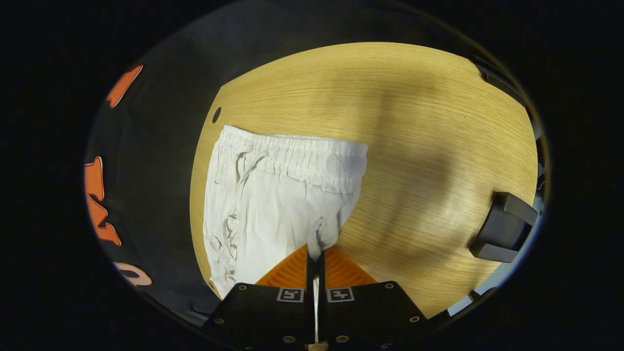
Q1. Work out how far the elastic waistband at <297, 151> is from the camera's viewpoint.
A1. About 159 mm

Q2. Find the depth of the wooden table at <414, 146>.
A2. About 104 mm

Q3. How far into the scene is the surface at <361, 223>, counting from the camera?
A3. About 124 mm

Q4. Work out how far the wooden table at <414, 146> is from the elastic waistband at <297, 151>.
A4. About 112 mm

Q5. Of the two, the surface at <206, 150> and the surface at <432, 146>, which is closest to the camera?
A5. The surface at <432, 146>

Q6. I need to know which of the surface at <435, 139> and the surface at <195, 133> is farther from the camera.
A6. The surface at <195, 133>

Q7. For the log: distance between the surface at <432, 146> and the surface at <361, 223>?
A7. About 95 mm

